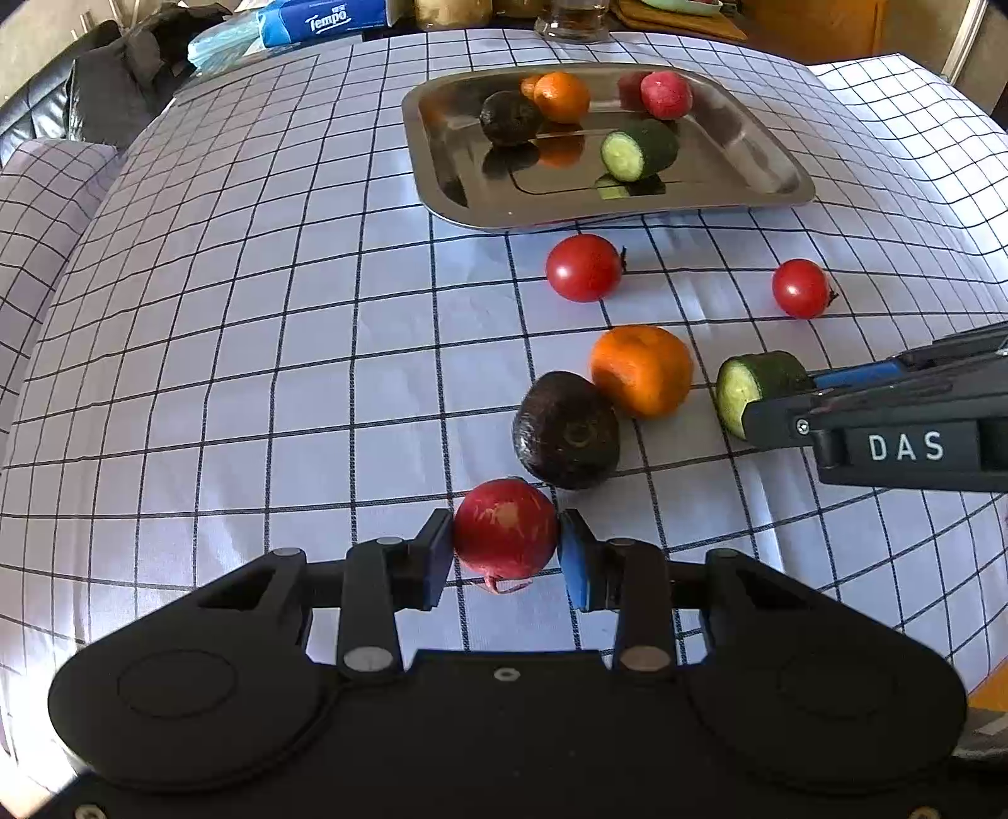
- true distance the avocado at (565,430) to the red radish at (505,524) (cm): 4
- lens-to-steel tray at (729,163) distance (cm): 29
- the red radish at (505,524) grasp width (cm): 3
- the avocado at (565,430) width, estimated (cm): 4
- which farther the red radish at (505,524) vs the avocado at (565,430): avocado
